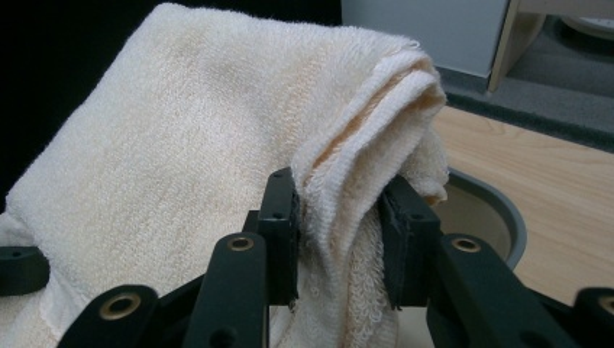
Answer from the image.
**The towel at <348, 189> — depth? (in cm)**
Looks like 7.9 cm.

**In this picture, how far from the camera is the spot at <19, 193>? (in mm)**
Roughly 133 mm from the viewpoint.

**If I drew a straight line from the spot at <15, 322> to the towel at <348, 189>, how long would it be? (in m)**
Somewhere around 0.147 m.

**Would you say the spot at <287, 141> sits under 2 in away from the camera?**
Nope

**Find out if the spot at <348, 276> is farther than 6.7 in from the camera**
Nope

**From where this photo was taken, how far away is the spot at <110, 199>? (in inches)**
4.3 in, roughly.

